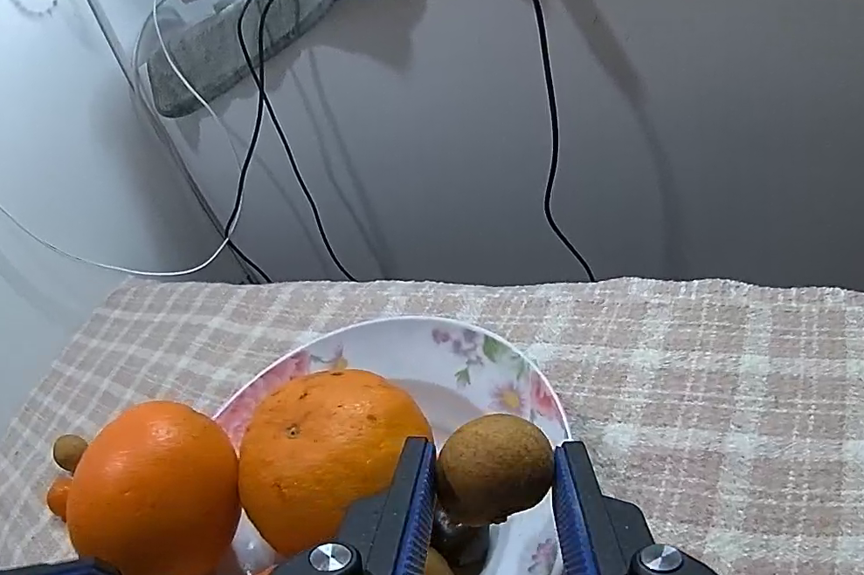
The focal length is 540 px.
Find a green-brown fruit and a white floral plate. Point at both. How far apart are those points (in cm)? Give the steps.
Green-brown fruit: pixel (495, 463), depth: about 11.1 cm
White floral plate: pixel (457, 369), depth: about 21.5 cm
Gap across the image: about 1.8 cm
Depth gap = 21.5 - 11.1 = 10.4 cm
Straight-line distance = sqrt(gap across the image^2 + depth gap^2) = sqrt(1.8^2 + 10.4^2) = 10.6 cm
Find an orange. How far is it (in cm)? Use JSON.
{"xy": [151, 503], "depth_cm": 13.9}
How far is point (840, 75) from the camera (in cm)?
25.6
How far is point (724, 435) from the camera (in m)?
0.18
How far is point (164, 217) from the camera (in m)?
0.56
